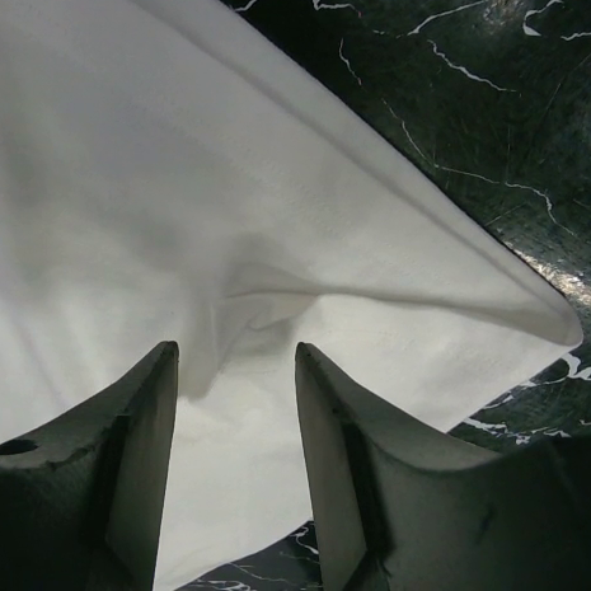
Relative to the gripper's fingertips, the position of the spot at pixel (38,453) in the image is lower.
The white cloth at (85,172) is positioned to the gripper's left.
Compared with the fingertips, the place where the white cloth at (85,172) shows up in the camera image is higher.
